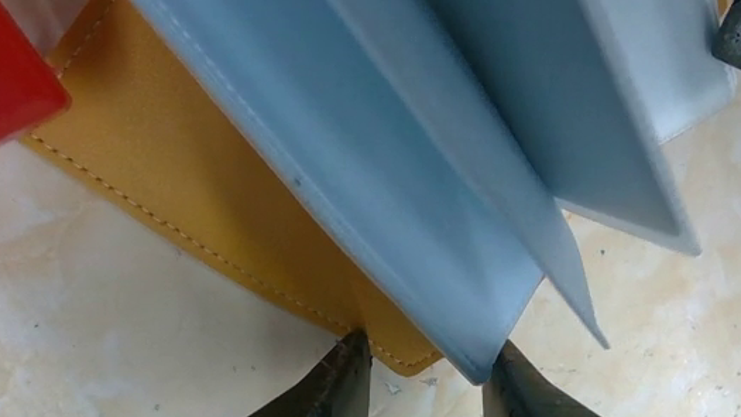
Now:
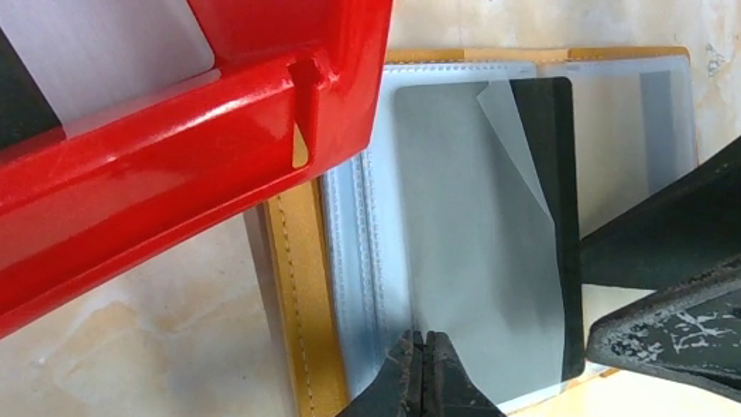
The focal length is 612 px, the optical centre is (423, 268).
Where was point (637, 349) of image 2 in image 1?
moved
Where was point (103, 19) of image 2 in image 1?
out of view
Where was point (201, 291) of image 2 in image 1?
out of view
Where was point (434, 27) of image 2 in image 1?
out of view
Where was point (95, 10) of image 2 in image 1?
out of view
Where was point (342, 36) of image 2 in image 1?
out of view
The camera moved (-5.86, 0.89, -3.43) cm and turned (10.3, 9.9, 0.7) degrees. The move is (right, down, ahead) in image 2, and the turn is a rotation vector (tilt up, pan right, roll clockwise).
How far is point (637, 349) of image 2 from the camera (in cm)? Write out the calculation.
Same point in image 1: it moved, so can't triangulate
Depth ≈ 14.5 cm
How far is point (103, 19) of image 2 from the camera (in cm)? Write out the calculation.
Same point in image 1: out of view, so can't triangulate
Depth ≈ 10.9 cm
